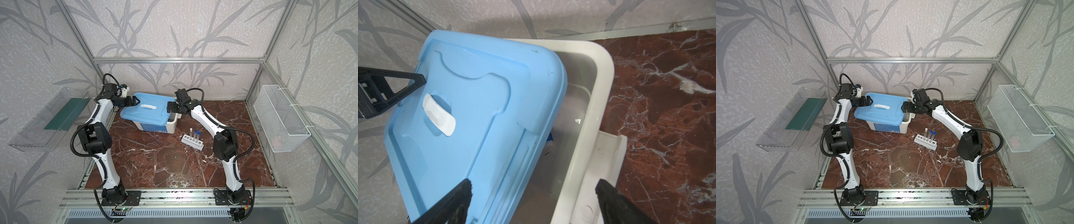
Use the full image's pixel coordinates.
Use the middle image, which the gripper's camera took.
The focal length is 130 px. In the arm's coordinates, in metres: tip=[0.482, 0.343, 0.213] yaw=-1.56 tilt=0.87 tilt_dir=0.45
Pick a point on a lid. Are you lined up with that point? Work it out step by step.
Lid: pixel (474, 97)
Where the gripper would land if lowered straight down: (536, 182)
Offset right in the image: about -0.083 m
Offset up in the image: about 0.085 m
Image right, in the arm's axes = (cos(yaw), sin(yaw)) = (cos(-1.56), sin(-1.56)) = (0.011, -1.000)
Image up, in the arm's axes = (-sin(yaw), cos(yaw)) = (1.000, 0.011)
Move = offset right * image right + offset up * image up = -0.083 * (0.011, -1.000) + 0.085 * (1.000, 0.011) = (0.084, 0.084) m
New position = tip + move = (0.482, 0.343) + (0.084, 0.084) = (0.566, 0.427) m
Distance to move = sqrt(0.084^2 + 0.084^2) = 0.119 m
Lined up (within 0.02 m)? 0.119 >= 0.02, so no
